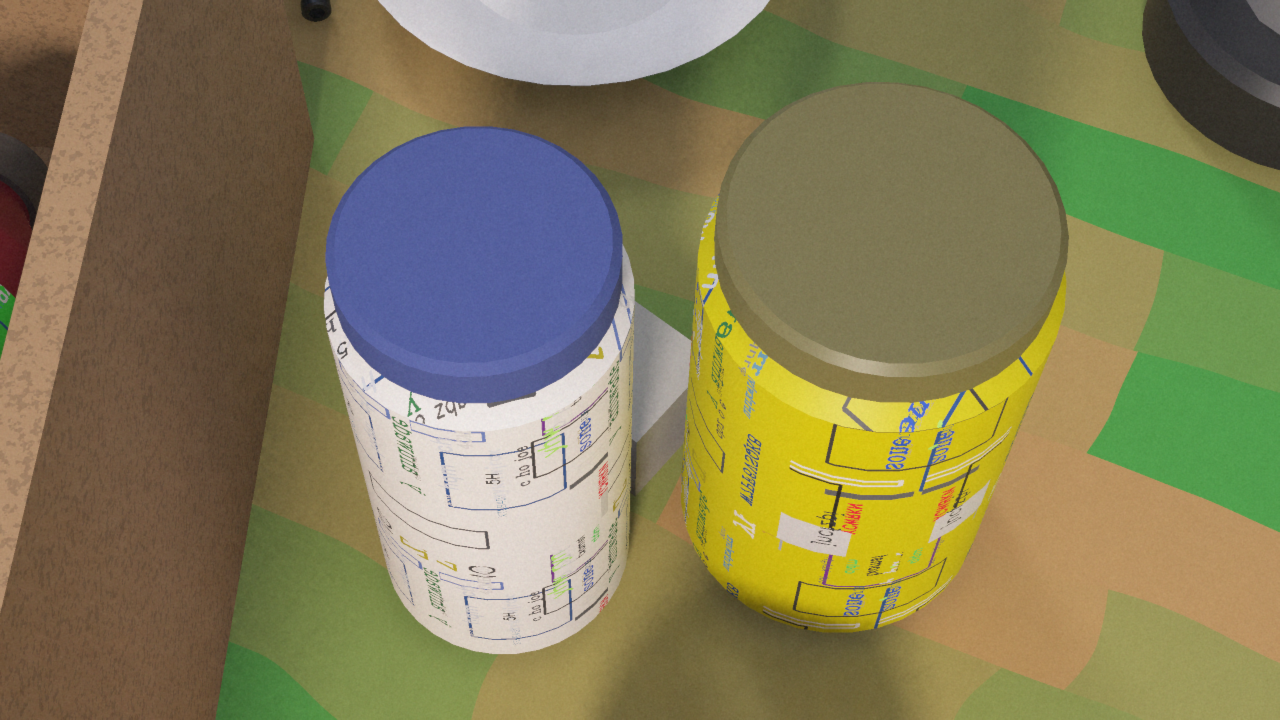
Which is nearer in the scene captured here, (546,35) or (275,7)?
(275,7)

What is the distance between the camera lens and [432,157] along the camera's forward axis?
0.397m

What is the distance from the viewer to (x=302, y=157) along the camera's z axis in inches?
22.36

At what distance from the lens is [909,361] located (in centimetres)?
38.9

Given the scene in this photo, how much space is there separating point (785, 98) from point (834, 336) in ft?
0.712

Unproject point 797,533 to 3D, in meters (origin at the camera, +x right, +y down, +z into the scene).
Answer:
(0.037, 0.041, 0.455)

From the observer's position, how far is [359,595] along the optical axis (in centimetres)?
51.3

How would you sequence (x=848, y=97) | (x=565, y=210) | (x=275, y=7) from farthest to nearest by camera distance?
(x=275, y=7)
(x=848, y=97)
(x=565, y=210)

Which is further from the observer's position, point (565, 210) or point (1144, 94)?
point (1144, 94)

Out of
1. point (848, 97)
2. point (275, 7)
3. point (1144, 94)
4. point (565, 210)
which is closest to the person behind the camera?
point (565, 210)

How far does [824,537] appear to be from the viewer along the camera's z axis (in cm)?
45.3

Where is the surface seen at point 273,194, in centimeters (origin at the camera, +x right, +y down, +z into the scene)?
(-10.0, -4.5, 53.0)

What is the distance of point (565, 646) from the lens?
50.7cm

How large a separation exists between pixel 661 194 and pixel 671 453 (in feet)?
0.286

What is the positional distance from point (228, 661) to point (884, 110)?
8.82 inches

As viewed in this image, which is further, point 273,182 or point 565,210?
point 273,182

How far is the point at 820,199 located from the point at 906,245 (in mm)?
21

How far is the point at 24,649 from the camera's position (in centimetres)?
34.2

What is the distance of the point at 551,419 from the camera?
0.393 metres

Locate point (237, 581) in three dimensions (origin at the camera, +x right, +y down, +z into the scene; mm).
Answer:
(-107, 59, 513)

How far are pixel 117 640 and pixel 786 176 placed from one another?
0.558 ft

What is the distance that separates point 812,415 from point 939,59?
23.1cm

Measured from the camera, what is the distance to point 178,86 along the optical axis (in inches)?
16.71
